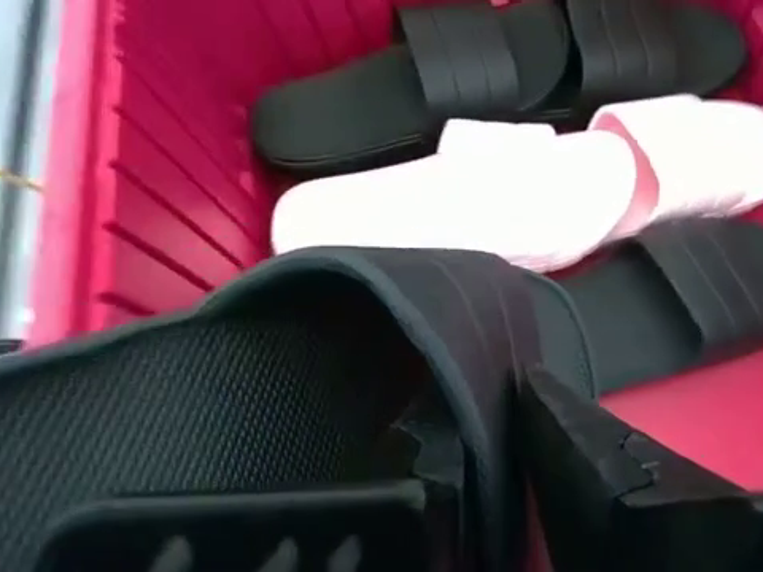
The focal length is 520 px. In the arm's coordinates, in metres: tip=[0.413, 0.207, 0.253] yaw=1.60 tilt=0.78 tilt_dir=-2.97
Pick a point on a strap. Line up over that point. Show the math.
Strap: at (455, 38)
Going straight down, the gripper lands at: (498, 380)
Offset right in the picture ≈ -0.028 m
Offset up in the picture ≈ 0.281 m
Picture right, in the arm's axes = (cos(yaw), sin(yaw)) = (cos(1.60), sin(1.60)) = (-0.029, 1.000)
Picture up, in the arm's axes = (-sin(yaw), cos(yaw)) = (-1.000, -0.029)
Move = offset right · picture right + offset up · picture up = -0.028 · (-0.029, 1.000) + 0.281 · (-1.000, -0.029) = (-0.280, -0.036) m
New position = tip + move = (0.413, 0.207) + (-0.280, -0.036) = (0.133, 0.171) m
Distance to move = √((-0.280)² + (-0.036)²) = 0.282 m
Lined up before the move (within 0.02 m)? 0.282 ≥ 0.02, so no
